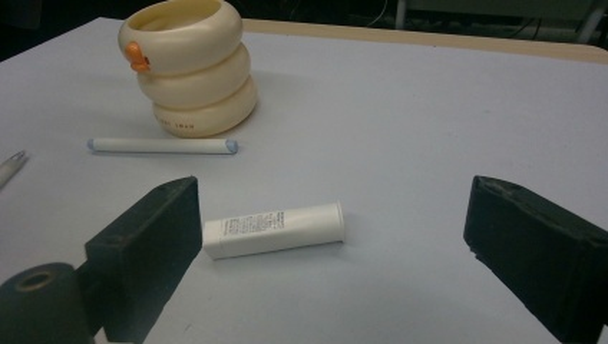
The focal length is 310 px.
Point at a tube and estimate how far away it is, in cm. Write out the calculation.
Pixel: (274, 230)
Edge pixels: (270, 213), (275, 250)
Span in the image = √((275 - 270)² + (250 - 213)²) = 37 px
Actual span ≈ 2.3 cm
Depth = focal length · actual span / span in the image = 310 · 2.3 / 37 = 19.3 cm
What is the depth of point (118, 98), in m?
0.363
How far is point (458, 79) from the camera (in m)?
0.322
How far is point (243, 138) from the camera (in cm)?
28.8
